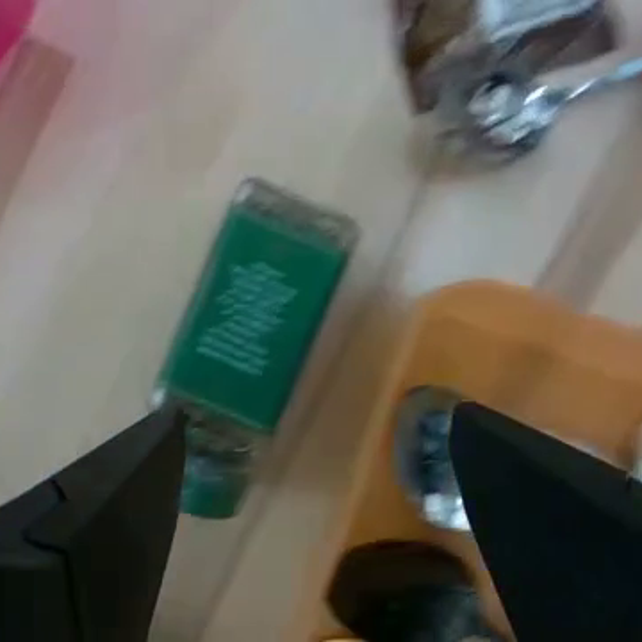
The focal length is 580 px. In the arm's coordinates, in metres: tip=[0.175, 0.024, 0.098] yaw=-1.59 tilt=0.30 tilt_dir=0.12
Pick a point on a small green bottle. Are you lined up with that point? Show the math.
Small green bottle: pixel (254, 330)
Going straight down, the gripper lands at: (310, 375)
Error right in the picture ≈ -0.017 m
Error up in the picture ≈ 0.014 m
Picture right, in the arm's axes = (cos(yaw), sin(yaw)) = (cos(-1.59), sin(-1.59)) = (-0.019, -1.000)
Picture up, in the arm's axes = (-sin(yaw), cos(yaw)) = (1.000, -0.019)
Move = error right × picture right + error up × picture up = -0.017 × (-0.019, -1.000) + 0.014 × (1.000, -0.019) = (0.014, 0.017) m
Target = tip + move = (0.175, 0.024) + (0.014, 0.017) = (0.189, 0.041) m
Distance to move = √(0.014² + 0.017²) = 0.022 m
Lined up (within 0.02 m)? 0.022 ≥ 0.02, so no
